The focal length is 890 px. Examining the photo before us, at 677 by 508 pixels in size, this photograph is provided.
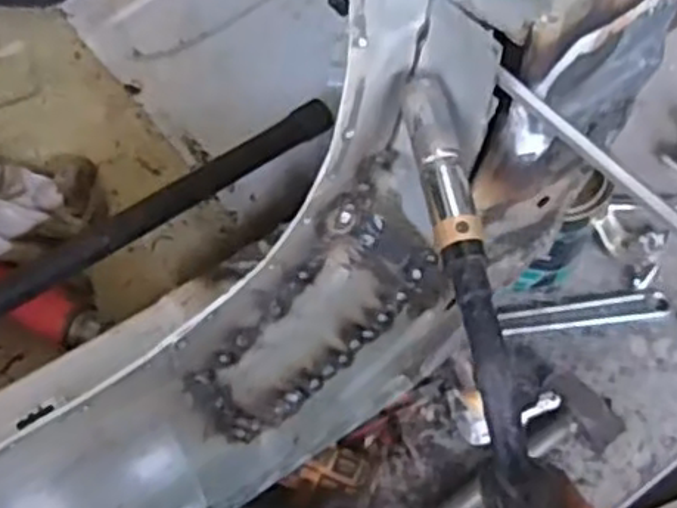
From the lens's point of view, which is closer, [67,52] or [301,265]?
[301,265]

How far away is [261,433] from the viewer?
0.572 metres

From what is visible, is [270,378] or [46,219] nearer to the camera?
[270,378]

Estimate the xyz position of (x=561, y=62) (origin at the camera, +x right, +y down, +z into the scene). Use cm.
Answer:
(10.7, -9.2, 43.9)

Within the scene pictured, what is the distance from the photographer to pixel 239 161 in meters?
0.722

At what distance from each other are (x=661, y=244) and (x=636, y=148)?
16.7 cm

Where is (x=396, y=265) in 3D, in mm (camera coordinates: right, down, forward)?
(35, 8, 550)

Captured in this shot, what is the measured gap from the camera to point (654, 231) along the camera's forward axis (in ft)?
3.948

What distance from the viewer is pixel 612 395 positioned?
109.5 cm

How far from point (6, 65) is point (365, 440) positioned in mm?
562

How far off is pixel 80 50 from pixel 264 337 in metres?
0.438

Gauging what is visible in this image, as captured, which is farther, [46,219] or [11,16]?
[11,16]

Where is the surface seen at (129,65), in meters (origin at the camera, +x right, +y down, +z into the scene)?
(-0.201, -0.178, 0.859)

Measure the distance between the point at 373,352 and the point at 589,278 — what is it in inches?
26.72

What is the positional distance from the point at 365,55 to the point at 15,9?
1.871ft

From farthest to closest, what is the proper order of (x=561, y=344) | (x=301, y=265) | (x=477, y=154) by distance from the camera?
1. (x=561, y=344)
2. (x=301, y=265)
3. (x=477, y=154)

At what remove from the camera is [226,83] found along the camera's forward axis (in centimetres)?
84.0

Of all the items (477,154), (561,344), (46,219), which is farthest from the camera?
(561,344)

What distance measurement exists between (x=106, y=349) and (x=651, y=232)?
846 mm

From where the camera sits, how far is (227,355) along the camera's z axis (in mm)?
579

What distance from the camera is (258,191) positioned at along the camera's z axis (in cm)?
78.3

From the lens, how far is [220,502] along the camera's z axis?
617 mm

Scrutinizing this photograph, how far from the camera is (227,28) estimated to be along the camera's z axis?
86.9cm
